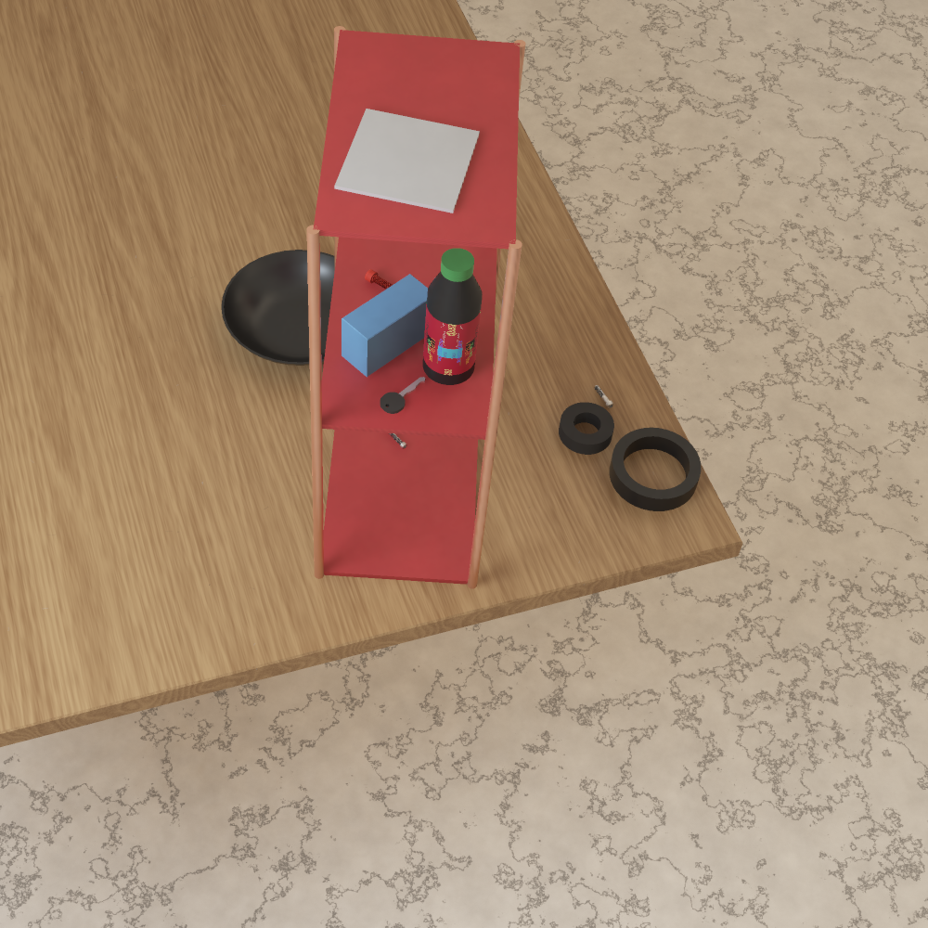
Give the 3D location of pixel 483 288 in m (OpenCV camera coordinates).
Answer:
(0.019, -0.180, 1.591)

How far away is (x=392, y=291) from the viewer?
1.505m

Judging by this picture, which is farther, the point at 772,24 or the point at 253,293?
the point at 772,24

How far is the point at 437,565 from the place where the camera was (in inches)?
66.47

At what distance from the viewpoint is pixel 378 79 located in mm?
1387

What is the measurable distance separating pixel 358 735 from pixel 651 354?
101.7 cm

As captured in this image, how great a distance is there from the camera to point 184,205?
200.4 cm

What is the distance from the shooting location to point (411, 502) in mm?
1737

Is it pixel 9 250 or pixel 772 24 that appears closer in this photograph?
pixel 9 250

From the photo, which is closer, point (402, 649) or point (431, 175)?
point (431, 175)

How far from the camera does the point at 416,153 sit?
1.326 meters

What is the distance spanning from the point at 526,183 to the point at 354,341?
665mm

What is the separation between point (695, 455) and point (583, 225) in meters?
1.605

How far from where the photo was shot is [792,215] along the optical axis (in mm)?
3366

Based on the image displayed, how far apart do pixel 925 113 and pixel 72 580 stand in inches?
103.18

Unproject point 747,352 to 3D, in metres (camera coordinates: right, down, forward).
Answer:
(0.568, -0.224, 3.117)

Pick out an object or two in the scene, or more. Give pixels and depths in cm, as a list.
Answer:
- key (398, 399): 149.1 cm
- bottle (452, 320): 143.7 cm

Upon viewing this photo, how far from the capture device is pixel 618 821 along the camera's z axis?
2.489m
